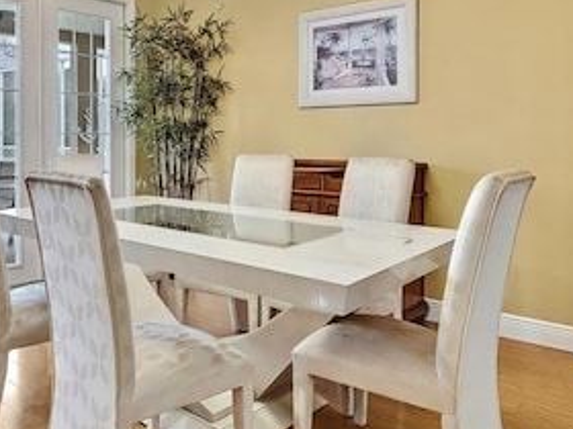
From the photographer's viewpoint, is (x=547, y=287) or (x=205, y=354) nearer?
(x=205, y=354)

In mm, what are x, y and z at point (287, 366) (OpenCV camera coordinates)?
(-27, 620, 2590)

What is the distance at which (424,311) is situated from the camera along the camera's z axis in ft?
12.7

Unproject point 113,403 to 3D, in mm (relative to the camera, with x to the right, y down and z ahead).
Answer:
(-468, 502, 1557)

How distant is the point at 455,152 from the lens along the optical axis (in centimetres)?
373

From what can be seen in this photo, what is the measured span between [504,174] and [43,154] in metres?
3.39

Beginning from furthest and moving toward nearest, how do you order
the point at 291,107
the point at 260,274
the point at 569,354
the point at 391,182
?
the point at 291,107 → the point at 569,354 → the point at 391,182 → the point at 260,274

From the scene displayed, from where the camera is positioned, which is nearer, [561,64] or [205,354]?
[205,354]

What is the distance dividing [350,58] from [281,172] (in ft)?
3.78

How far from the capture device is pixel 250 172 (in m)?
3.37

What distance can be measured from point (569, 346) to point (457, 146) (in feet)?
3.84

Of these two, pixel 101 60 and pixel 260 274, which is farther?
pixel 101 60

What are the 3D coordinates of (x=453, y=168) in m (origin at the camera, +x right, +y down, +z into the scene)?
(0.93, -0.30, 3.75)

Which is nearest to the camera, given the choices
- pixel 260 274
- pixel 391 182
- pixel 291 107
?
pixel 260 274

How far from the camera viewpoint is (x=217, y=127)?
4.64m

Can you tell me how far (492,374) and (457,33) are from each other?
2.25m

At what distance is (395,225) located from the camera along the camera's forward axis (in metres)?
2.55

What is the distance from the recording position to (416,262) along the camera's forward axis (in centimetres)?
197

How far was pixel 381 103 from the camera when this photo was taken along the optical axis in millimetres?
3904

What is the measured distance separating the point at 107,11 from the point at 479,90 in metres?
2.89

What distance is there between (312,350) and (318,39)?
2612mm

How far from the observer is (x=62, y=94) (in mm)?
4257

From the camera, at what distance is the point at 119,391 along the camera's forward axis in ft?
5.08
